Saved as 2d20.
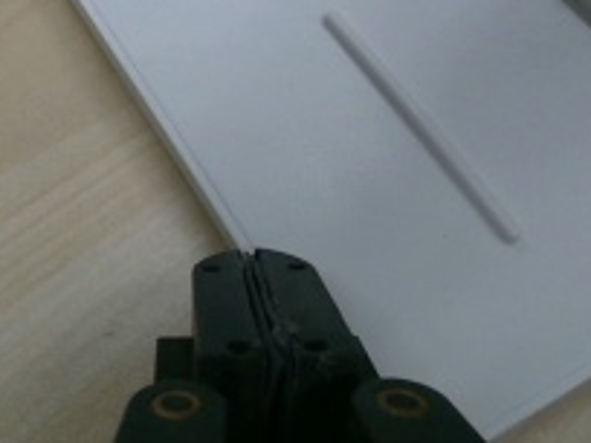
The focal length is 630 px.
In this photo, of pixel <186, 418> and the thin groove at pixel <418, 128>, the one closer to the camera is pixel <186, 418>.
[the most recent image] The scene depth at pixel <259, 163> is 11.9 centimetres.
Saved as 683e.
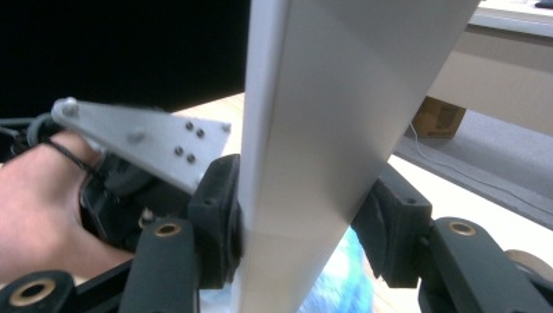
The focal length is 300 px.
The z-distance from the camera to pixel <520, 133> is 194.3 centimetres.
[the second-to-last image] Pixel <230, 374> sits 7.5 centimetres from the camera.
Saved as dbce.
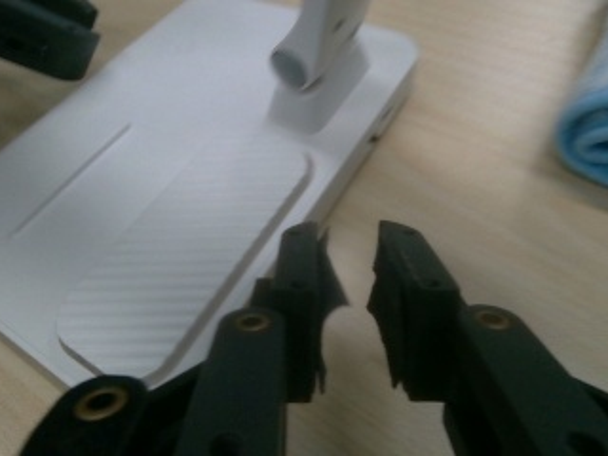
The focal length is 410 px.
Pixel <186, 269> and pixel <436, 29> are 16.8 centimetres apart.
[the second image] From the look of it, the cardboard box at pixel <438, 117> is 174.0 centimetres from the camera.
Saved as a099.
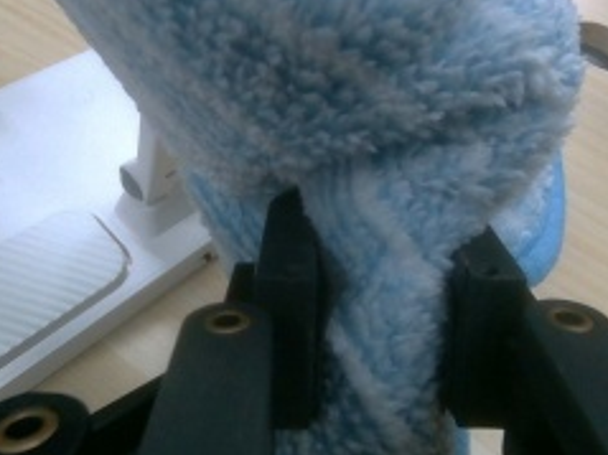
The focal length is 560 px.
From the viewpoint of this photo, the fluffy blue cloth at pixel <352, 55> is 7.5 centimetres away.
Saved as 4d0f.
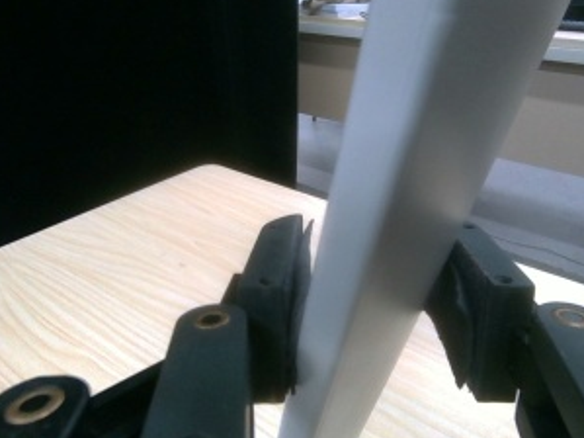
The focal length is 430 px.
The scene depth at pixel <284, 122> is 140.6 centimetres.
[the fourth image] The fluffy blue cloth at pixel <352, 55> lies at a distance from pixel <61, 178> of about 17.7 centimetres.
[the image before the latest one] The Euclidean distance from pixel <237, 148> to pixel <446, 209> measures 3.5 centimetres.
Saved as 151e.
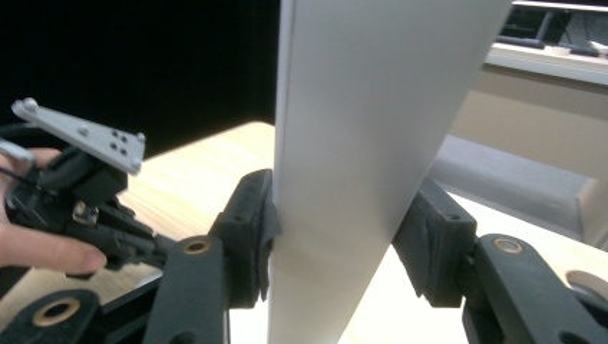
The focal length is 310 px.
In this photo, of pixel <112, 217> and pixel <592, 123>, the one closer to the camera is pixel <112, 217>.
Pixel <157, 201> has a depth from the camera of 38.1 centimetres.
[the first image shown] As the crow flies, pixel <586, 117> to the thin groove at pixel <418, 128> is 3.6 centimetres.
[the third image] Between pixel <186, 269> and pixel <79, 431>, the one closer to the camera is pixel <79, 431>.
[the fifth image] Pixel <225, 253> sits 46.7 centimetres from the camera.
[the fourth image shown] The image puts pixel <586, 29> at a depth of 36.2 centimetres.
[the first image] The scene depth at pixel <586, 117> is 14.0 centimetres.
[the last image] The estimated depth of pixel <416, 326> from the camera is 26.6 centimetres.
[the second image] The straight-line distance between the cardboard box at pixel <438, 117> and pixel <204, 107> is 157.5 centimetres.
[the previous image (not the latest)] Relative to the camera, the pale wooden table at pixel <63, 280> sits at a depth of 43.5 centimetres.
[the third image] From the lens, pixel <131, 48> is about 18.8 centimetres away.
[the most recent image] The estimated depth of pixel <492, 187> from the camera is 179.4 centimetres.
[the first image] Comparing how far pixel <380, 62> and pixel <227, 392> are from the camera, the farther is pixel <380, 62>.
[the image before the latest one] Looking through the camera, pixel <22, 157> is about 97.9 centimetres away.
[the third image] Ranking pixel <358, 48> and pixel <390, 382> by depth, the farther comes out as pixel <358, 48>.
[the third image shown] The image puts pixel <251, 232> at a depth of 12.1 centimetres.
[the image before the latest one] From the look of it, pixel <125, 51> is 109.4 centimetres from the camera.
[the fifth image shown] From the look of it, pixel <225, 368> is 6.2 centimetres from the camera.
